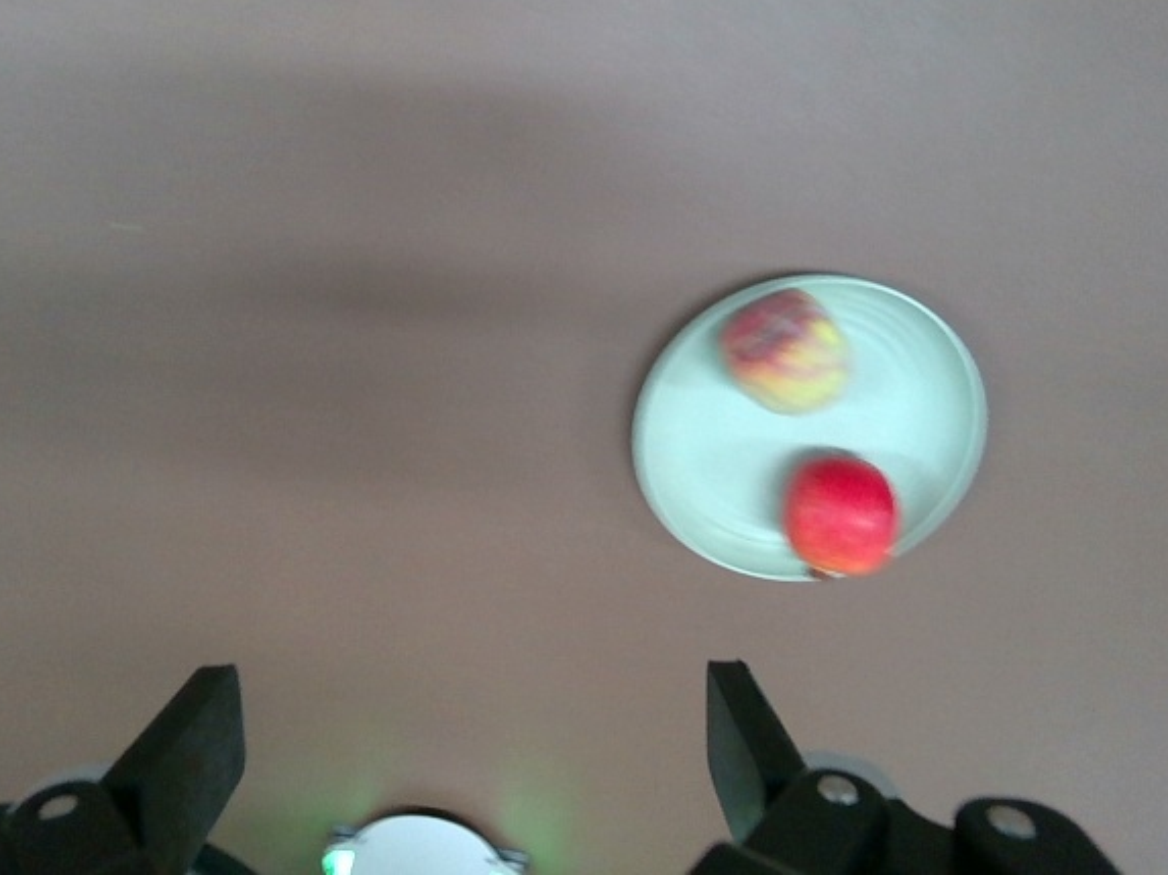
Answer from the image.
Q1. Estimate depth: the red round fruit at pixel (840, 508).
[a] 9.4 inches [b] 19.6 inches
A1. b

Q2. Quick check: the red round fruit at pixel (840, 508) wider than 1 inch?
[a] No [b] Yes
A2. b

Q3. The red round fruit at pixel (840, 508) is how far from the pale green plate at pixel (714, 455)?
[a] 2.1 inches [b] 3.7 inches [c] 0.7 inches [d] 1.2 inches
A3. b

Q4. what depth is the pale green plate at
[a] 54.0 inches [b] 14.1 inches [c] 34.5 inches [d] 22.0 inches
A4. d

